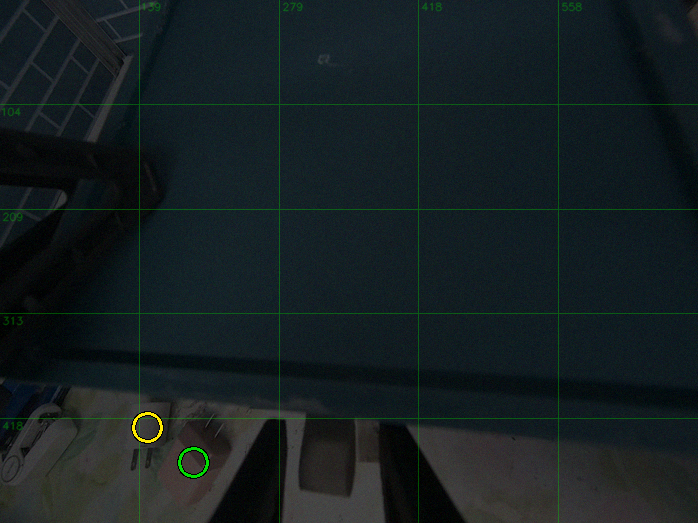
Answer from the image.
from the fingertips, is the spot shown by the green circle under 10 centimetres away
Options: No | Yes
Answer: No
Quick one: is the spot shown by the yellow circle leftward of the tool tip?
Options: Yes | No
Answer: Yes
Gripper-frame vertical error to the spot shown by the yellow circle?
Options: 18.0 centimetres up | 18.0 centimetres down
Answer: 18.0 centimetres down
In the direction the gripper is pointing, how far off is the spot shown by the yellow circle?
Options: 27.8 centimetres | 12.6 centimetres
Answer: 12.6 centimetres
